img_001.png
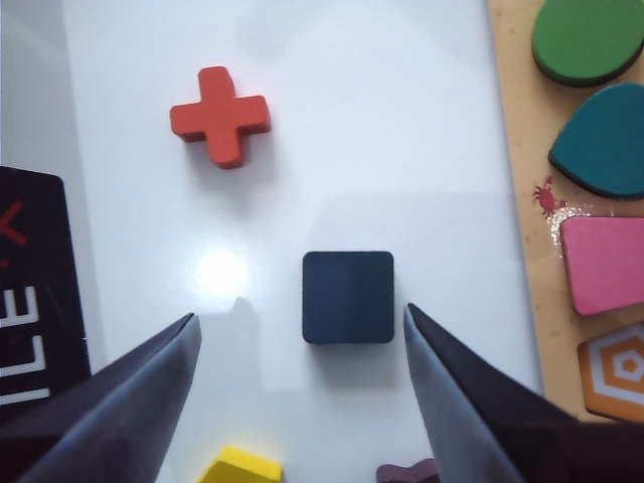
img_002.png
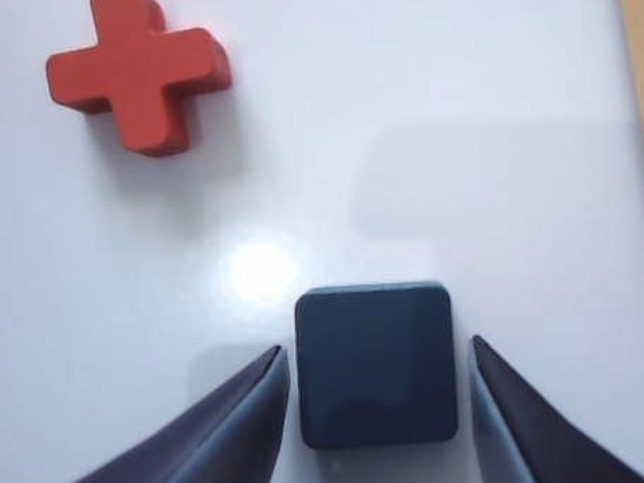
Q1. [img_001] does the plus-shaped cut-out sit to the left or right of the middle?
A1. left

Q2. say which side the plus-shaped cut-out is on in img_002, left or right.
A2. left

